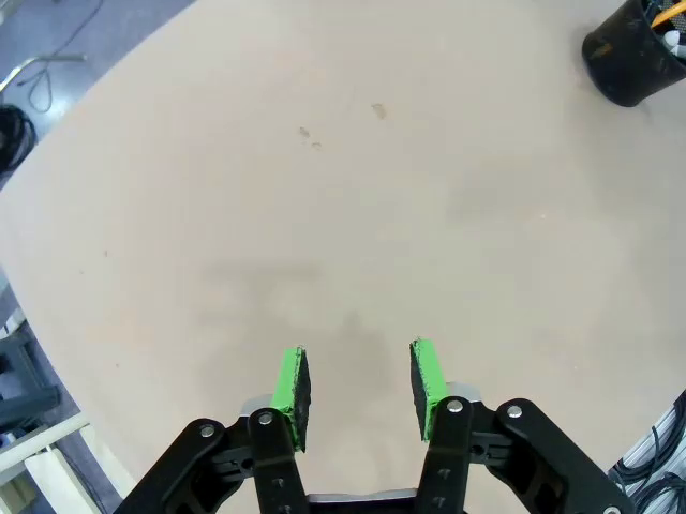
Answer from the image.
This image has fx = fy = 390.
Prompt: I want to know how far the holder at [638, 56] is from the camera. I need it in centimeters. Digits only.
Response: 20.2

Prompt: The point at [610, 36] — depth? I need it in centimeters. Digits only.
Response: 22.1

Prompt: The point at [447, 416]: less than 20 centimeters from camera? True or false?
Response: True

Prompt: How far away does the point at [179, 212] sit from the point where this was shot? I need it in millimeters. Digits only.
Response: 283

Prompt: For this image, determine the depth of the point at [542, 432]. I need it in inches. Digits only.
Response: 3.4

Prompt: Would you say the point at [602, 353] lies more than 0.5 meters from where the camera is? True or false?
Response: False

